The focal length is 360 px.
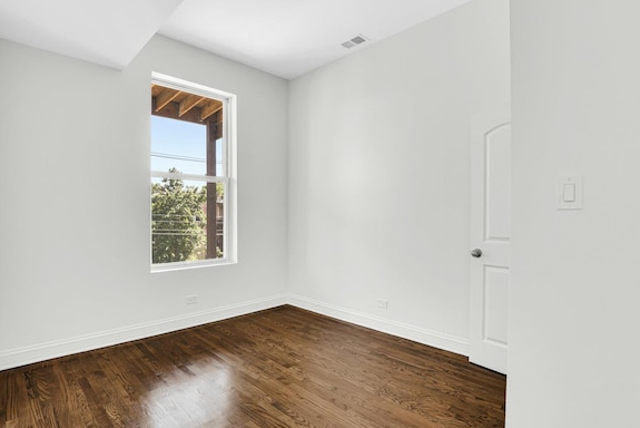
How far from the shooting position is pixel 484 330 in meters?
2.88

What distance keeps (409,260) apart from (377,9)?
2256 mm

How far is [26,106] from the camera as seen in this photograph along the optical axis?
2737 mm

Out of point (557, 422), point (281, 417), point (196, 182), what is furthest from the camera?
point (196, 182)

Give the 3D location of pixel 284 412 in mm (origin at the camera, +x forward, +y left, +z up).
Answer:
(2117, 216, -1192)

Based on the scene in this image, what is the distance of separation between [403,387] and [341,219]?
1.98m

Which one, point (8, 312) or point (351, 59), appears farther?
point (351, 59)

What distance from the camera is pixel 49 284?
282cm

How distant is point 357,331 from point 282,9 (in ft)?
10.2

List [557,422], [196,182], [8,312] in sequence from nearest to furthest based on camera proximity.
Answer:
[557,422]
[8,312]
[196,182]

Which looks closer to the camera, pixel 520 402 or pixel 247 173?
pixel 520 402

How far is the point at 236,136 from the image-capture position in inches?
164

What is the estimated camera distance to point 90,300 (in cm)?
303

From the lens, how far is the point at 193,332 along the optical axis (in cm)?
353

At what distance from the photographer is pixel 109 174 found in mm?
3153

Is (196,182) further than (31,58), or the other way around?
(196,182)

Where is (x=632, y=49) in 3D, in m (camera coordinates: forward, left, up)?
(1.21, -1.02, 0.54)

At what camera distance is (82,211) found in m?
3.00

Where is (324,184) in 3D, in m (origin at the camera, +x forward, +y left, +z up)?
(4.24, -0.05, 0.35)

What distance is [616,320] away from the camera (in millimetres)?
1232

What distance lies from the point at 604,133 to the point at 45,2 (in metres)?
3.03

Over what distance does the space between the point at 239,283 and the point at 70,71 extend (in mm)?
2617

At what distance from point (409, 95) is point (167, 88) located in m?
2.47
